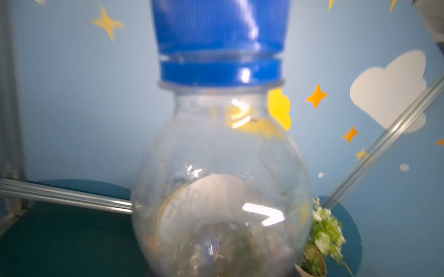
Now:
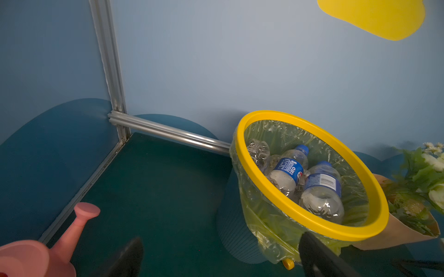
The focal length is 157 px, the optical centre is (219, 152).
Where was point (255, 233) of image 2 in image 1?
out of view
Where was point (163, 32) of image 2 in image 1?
[89, 106]
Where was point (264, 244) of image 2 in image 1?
out of view
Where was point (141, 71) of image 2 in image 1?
[54, 137]
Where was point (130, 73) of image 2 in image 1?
[38, 137]
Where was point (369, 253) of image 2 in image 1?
out of view
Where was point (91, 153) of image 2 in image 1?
out of view
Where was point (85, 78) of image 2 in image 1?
out of view
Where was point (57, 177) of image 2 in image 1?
out of view
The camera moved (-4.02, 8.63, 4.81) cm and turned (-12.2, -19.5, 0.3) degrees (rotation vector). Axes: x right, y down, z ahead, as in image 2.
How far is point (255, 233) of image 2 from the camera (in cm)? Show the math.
Same point in image 1: out of view, so can't triangulate
Depth ≈ 26.2 cm
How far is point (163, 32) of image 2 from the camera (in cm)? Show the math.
Same point in image 1: (89, 106)
Lens distortion: small, but non-square pixels can throw off triangulation
Depth ≈ 39.4 cm
